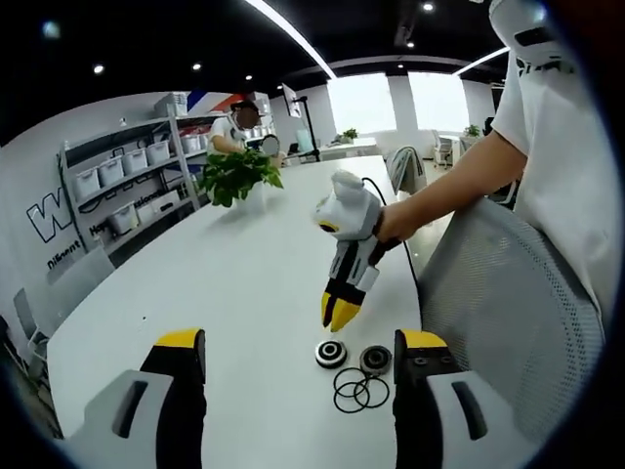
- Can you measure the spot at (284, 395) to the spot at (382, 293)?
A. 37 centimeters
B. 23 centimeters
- B.
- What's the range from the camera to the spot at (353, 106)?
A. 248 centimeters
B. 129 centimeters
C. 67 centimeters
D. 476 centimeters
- D.
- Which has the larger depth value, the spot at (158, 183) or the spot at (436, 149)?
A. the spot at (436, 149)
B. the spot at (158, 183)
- A.
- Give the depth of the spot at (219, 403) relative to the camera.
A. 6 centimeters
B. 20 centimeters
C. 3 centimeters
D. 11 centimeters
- B.
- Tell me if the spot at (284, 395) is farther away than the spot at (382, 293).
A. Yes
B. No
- B.
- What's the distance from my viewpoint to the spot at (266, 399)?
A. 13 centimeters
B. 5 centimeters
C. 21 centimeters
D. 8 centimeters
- C.
